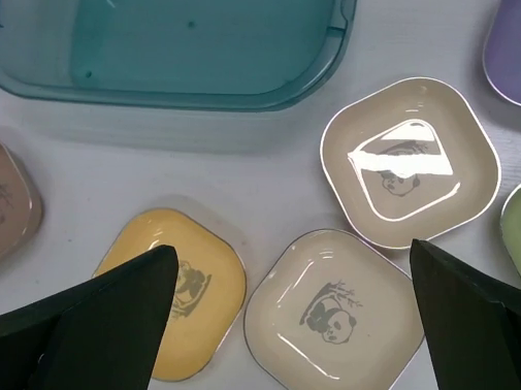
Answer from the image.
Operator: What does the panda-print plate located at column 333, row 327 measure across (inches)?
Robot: 6.1 inches.
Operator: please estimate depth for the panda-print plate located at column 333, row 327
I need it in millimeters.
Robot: 388 millimeters.
